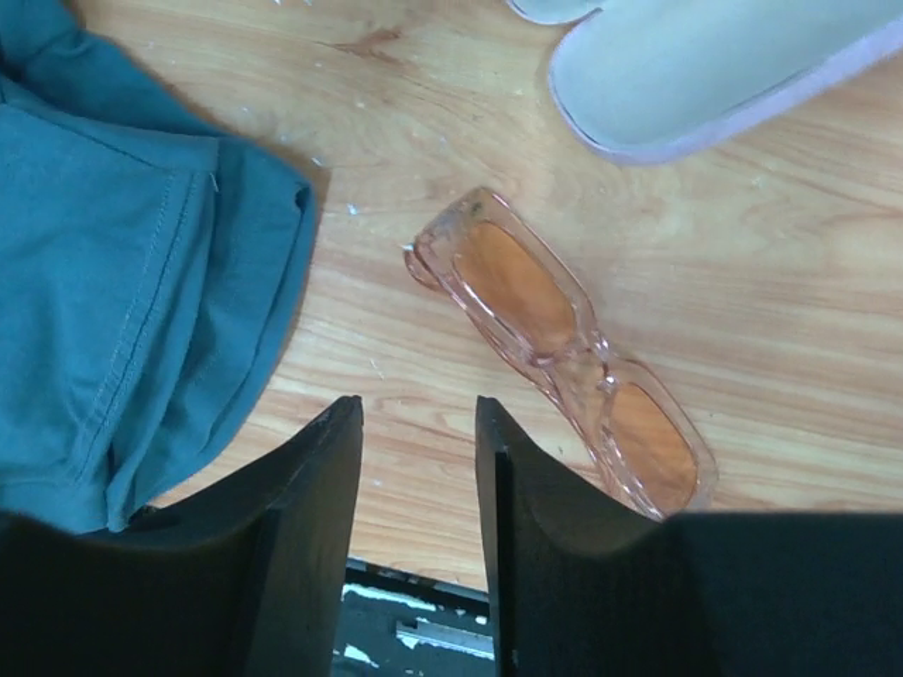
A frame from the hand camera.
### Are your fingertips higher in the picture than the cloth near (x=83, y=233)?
no

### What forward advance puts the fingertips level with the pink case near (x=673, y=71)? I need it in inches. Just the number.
4

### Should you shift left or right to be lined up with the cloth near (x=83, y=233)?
left

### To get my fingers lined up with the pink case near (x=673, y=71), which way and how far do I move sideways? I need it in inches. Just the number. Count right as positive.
3

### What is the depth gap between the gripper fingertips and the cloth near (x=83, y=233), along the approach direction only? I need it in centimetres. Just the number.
7

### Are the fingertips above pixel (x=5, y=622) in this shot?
yes

